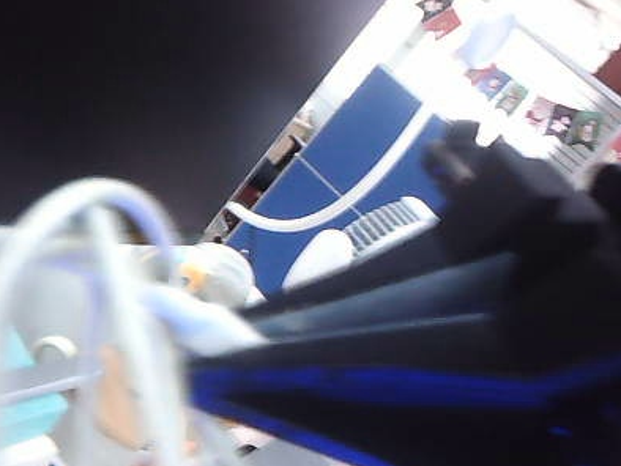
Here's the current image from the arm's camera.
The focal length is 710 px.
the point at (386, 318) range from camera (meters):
0.143
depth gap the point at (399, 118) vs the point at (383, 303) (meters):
2.421
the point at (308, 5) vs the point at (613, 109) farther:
point at (613, 109)
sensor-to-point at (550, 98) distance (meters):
4.027
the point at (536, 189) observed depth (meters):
0.158
